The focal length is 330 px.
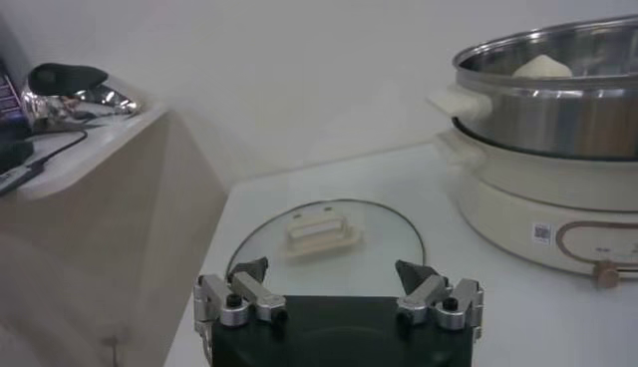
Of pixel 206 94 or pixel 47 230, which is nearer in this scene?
pixel 206 94

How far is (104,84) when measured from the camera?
1.908 ft

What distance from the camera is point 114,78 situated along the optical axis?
2.006 feet

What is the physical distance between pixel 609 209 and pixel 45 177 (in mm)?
599

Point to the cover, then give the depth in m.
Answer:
[326, 239], 0.451 m

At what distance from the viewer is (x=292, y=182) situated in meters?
0.688

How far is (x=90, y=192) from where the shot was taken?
0.743 meters

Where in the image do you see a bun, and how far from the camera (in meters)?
(543,68), 0.418 meters

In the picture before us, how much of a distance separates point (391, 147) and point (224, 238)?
400 mm

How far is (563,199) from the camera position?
12.67 inches

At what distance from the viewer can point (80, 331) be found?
37.03 inches

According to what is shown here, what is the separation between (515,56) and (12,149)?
713 millimetres

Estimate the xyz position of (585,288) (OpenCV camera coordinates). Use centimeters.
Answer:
(28.2, 11.1, 34.6)

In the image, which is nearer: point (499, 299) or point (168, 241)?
point (499, 299)

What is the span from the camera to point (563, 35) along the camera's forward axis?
45.3cm

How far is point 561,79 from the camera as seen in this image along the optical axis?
0.272 metres

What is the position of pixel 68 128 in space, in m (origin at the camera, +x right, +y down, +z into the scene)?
(-0.448, -0.100, 0.577)

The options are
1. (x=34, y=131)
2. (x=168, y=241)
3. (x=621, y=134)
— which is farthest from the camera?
(x=168, y=241)

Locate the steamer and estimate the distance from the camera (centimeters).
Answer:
(558, 140), 29.4 centimeters

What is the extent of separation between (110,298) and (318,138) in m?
0.723
